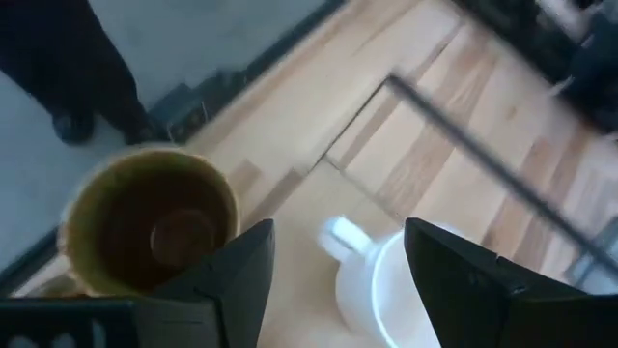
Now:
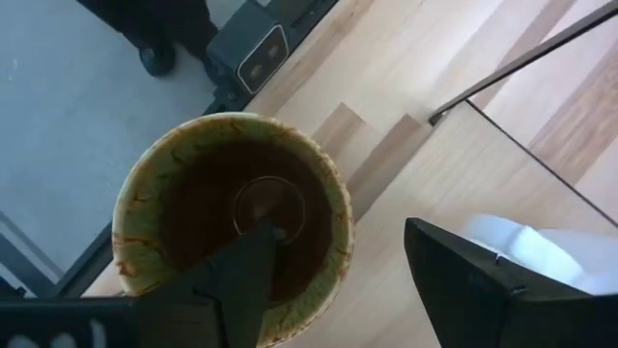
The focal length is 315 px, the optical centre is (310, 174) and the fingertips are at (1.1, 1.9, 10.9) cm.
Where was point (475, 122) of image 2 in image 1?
[332, 175]
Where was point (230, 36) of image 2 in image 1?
[165, 105]
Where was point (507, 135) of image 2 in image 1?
[358, 186]
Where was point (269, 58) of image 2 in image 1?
[192, 123]
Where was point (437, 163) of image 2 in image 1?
[308, 199]
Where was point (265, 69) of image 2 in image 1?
[188, 130]
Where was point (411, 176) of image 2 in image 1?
[291, 207]
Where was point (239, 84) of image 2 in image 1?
[168, 138]
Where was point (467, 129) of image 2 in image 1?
[328, 179]
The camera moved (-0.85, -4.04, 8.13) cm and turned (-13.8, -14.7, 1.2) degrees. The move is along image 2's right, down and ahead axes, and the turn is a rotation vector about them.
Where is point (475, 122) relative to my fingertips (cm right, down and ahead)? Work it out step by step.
Same point in image 1: (332, 175)
Lens distortion: small
Corrected for the turn = (332, 175) rotated by (13.8, 14.7, -1.2) degrees = (418, 94)
Parallax in x = 418 - 475 = -57 px
Pixels from centre = 418 - 310 = 108 px
Depth = (focal length * move right - pixels from centre * move ahead) / parallax = (315 * (-0.85) - 108 * 8.13) / (-57) = (-267.75 - 878.04) / (-57) = -1145.79 / (-57) = 20.1 cm
Right of the camera = (x - centre x) * depth / focal length = (475 - 310) * 20.1 / 315 = 10.5 cm
Down from the camera = (y - centre y) * depth / focal length = (122 - 174) * 20.1 / 315 = -3.3 cm
Offset = (right, down, depth) - fingertips = (10.5, -3.3, 20.1) - (1.1, 1.9, 10.9) = (9.4, -5.2, 9.2) cm
If I closed now, would that point be between the fingertips? no
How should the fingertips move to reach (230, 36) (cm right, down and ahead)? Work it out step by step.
Same point in image 1: (165, 105)
Lens distortion: small, but the point shifts too little to triangulate reliably
Depth by eye ≈ 19.5 cm
Right of the camera = (x - centre x) * depth / focal length = (230 - 310) * 19.5 / 315 = -5.0 cm
Down from the camera = (y - centre y) * depth / focal length = (36 - 174) * 19.5 / 315 = -8.5 cm
Offset = (right, down, depth) - fingertips = (-5.0, -8.5, 19.5) - (1.1, 1.9, 10.9) = (-6.1, -10.4, 8.6) cm
If I closed now, would that point be between the fingertips? no
